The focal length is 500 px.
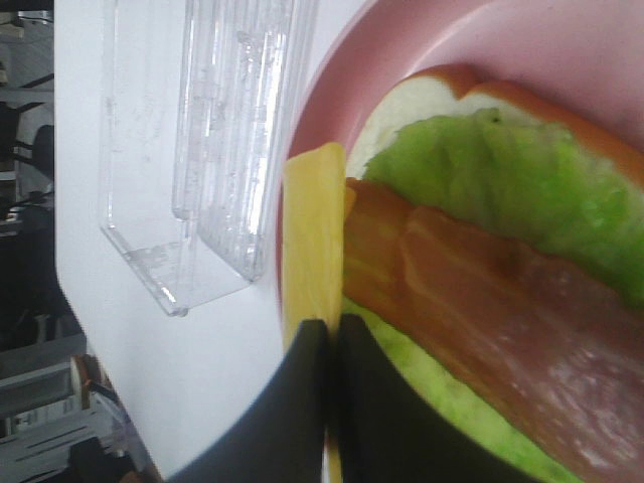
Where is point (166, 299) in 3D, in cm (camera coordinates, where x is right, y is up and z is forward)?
(-8.6, -4.2, 27.8)

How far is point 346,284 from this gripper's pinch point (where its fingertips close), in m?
0.067

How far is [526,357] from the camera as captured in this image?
0.444ft

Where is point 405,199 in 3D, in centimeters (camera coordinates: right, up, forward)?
(2.7, 0.7, 16.4)

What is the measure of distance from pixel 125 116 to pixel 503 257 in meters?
0.286

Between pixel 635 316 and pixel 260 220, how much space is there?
0.656 ft

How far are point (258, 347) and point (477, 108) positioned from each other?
209mm

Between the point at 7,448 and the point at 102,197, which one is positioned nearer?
the point at 102,197

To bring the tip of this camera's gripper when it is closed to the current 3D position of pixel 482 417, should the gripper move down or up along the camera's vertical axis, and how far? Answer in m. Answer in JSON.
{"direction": "down", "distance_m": 0.027}

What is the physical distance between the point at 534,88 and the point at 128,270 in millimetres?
412

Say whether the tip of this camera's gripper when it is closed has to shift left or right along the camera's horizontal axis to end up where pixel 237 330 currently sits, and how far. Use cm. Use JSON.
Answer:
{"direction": "left", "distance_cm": 5.4}

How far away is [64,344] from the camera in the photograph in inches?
112.02

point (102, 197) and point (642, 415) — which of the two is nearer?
point (642, 415)

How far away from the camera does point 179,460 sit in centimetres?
42.1

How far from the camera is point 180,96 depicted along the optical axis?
1.132 feet

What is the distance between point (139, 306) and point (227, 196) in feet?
0.679

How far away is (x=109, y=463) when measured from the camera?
1.754 feet

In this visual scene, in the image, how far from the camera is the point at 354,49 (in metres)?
0.176

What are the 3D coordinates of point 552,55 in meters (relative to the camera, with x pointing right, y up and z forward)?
(0.066, 0.047, 0.145)

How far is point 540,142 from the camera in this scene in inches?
4.94

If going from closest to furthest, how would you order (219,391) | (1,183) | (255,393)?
(255,393) → (219,391) → (1,183)

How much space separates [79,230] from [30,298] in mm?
1633

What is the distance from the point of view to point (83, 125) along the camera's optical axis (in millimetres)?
537

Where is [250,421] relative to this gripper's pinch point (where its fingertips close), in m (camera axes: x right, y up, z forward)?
(-0.011, 0.001, -0.044)

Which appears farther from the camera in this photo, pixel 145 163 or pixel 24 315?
pixel 24 315

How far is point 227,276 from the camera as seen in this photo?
30.6cm

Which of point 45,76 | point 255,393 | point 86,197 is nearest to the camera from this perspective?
point 255,393
